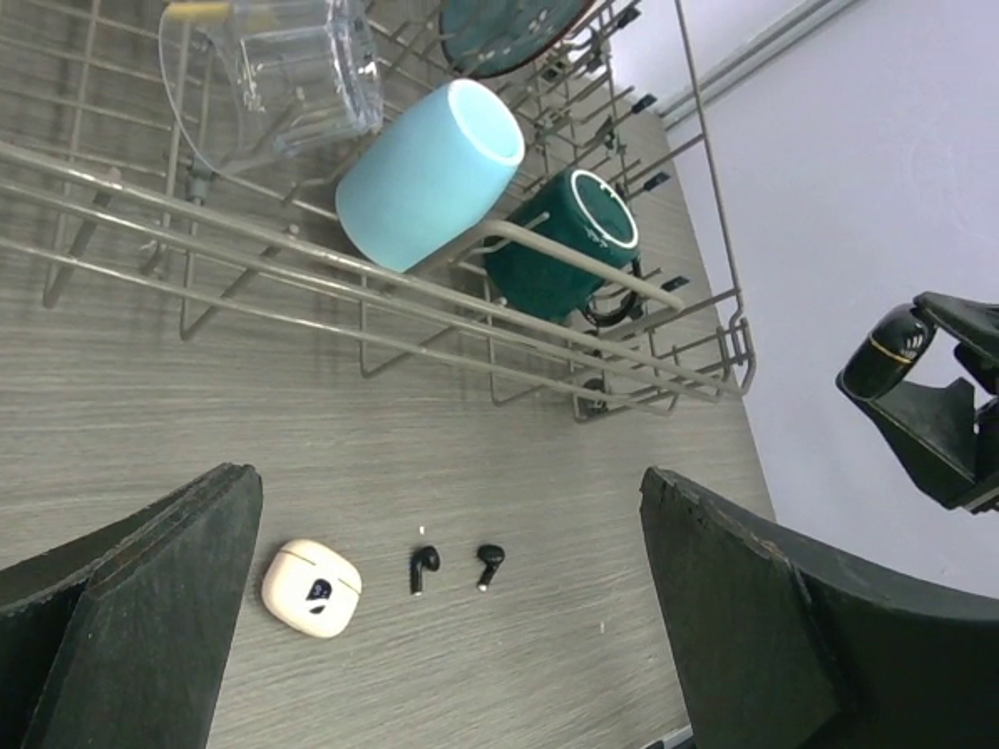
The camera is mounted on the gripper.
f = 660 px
After a horizontal flip (left swapped with right), which half of the image would the charging case at pixel (313, 585) be in, right or left? Answer: right
Which side edge of the image is the rack at pixel (104, 191) not close to, left or right? Answer: right
